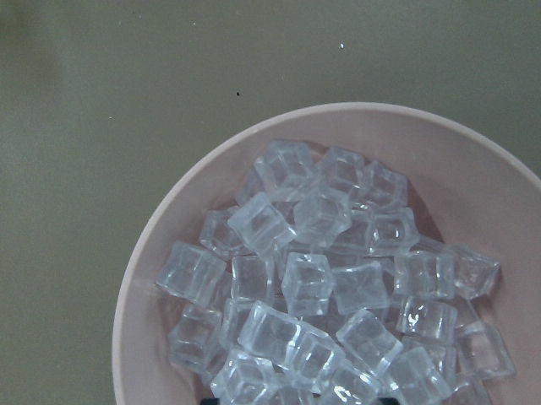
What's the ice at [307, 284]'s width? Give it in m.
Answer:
0.024 m
